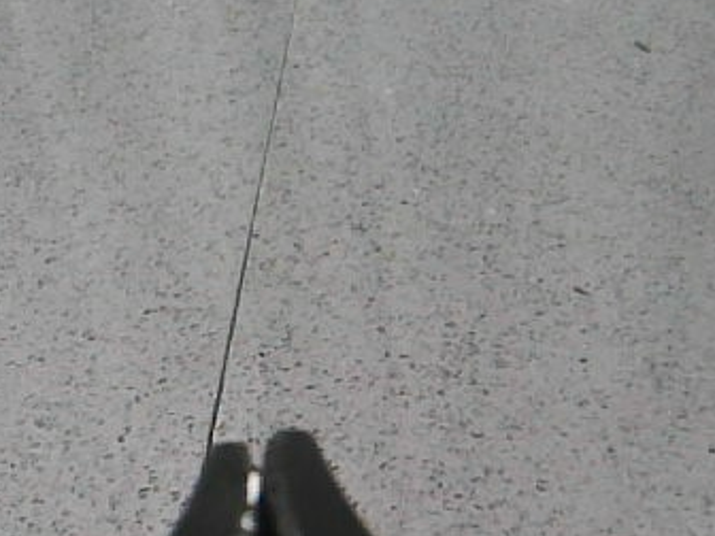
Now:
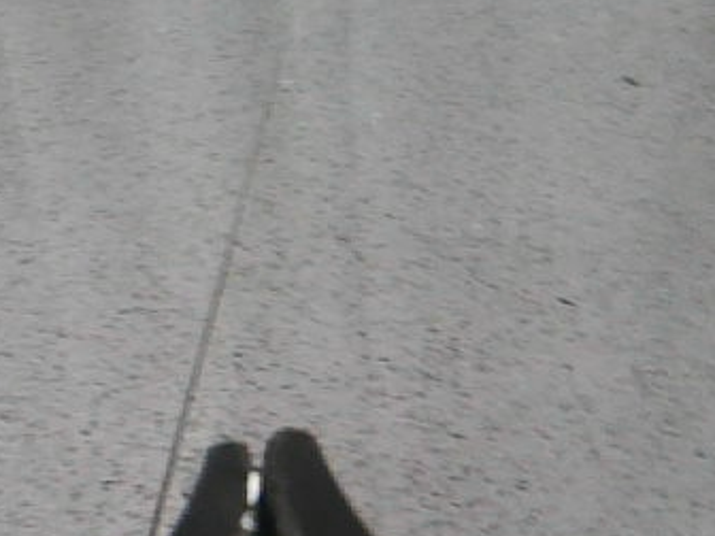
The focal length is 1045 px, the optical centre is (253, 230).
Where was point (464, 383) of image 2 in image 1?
[483, 380]
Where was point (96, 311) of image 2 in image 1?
[123, 312]
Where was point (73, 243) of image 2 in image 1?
[96, 239]
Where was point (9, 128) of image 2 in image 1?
[25, 116]
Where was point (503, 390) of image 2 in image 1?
[521, 385]
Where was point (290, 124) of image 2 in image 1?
[303, 104]
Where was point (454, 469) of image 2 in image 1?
[475, 469]
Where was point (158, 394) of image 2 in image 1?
[187, 398]
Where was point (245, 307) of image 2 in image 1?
[268, 303]
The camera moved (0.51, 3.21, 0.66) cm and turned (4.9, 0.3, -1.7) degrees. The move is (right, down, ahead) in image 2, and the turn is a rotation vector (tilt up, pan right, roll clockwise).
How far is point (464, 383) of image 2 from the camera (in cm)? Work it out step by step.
Match in image 1: (483, 380)
Lens distortion: small
Without the rotation = (483, 380) rotated by (-4.9, -0.3, 1.7) degrees = (475, 479)
Shift in y = 479 − 383 = 96 px
Pixels from centre = 479 − 230 = 249 px
Depth = (focal length × move down − pixels from centre × move ahead) / shift = (1045 × 3.21 − 249 × 0.66) / 96 = (3354.45 − 164.34) / 96 = 3190.11 / 96 = 33.2 cm
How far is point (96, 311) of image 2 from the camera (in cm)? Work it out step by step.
Match in image 1: (123, 312)
Lens distortion: small
Without the rotation = (123, 312) rotated by (-4.9, -0.3, 1.7) degrees = (112, 399)
Shift in y = 399 − 311 = 88 px
Pixels from centre = 399 − 230 = 169 px
Depth = (focal length × move down − pixels from centre × move ahead) / shift = (1045 × 3.21 − 169 × 0.66) / 88 = (3354.45 − 111.54) / 88 = 3242.91 / 88 = 36.9 cm
